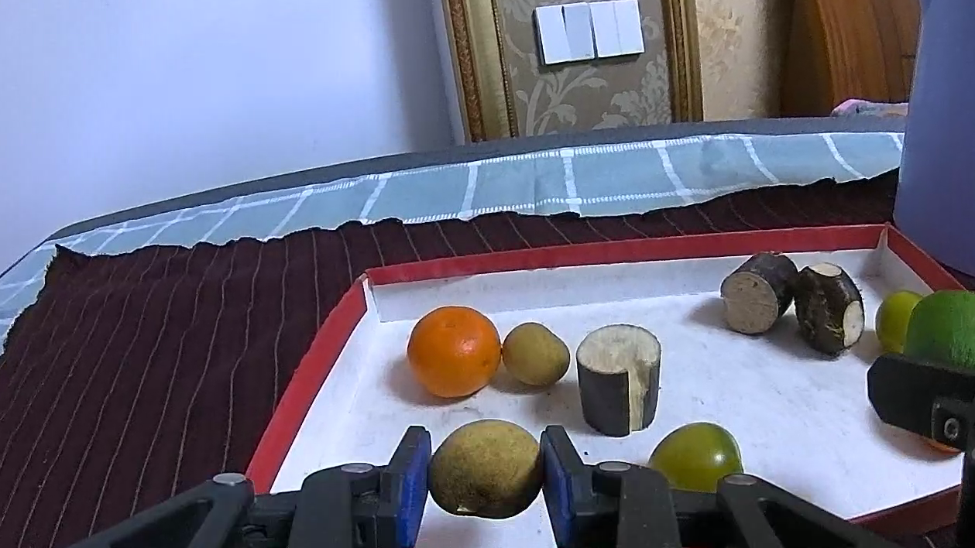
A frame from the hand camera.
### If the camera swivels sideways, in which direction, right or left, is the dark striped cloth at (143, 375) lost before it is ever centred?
right

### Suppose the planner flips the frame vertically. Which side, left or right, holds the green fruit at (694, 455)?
right

